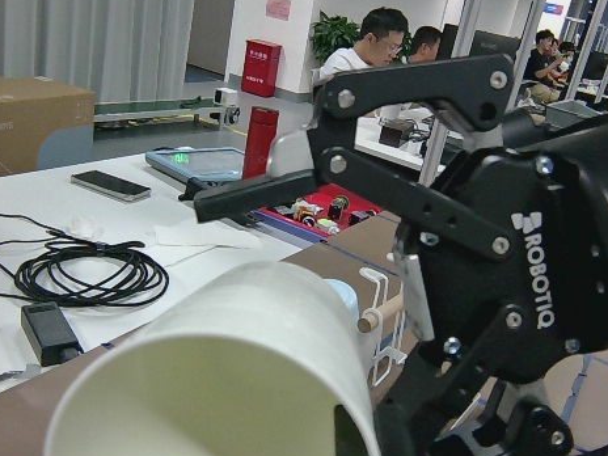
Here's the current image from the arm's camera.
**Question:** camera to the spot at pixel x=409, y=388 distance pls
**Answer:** 8.1 inches

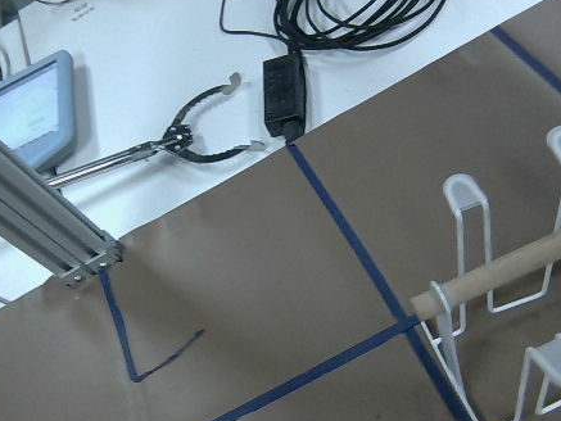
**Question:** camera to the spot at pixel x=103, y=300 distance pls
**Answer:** 23.7 inches

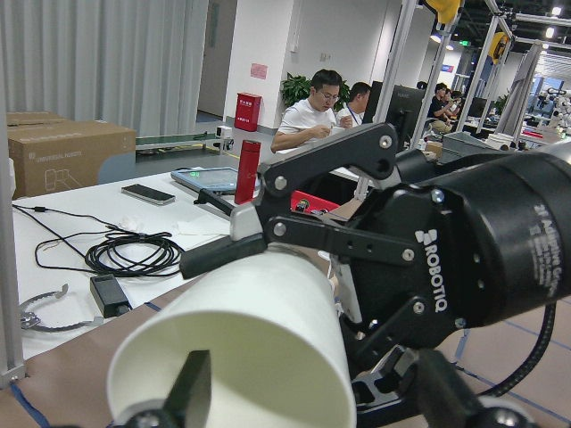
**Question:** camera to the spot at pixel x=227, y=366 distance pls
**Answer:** 7.6 inches

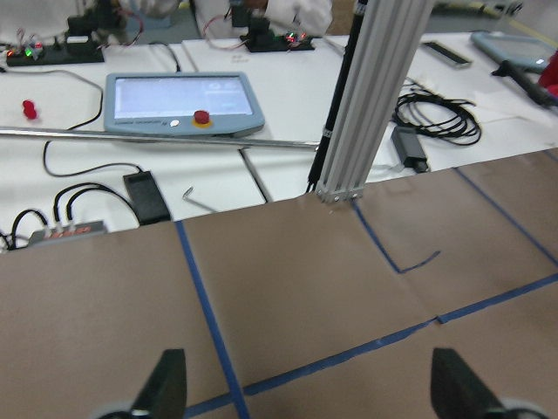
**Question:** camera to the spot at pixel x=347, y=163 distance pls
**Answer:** 21.0 inches

